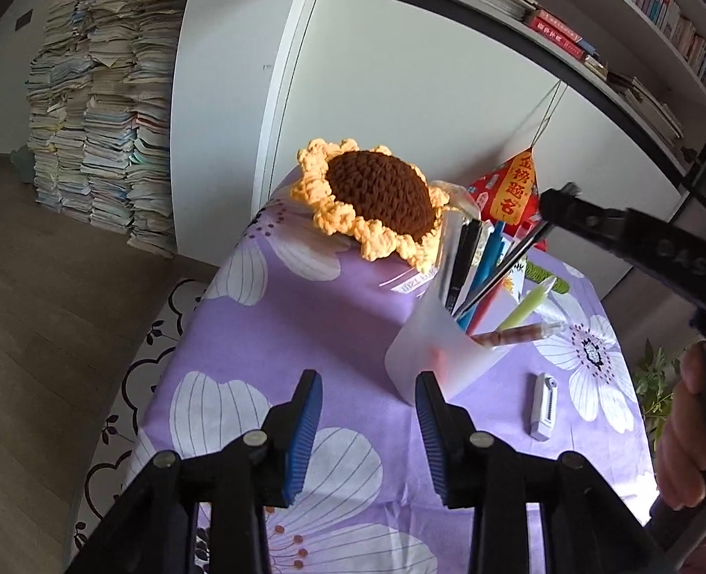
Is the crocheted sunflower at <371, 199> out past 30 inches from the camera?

No

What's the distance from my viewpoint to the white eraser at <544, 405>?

9.6 inches

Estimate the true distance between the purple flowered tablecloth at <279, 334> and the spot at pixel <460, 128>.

21.5 inches

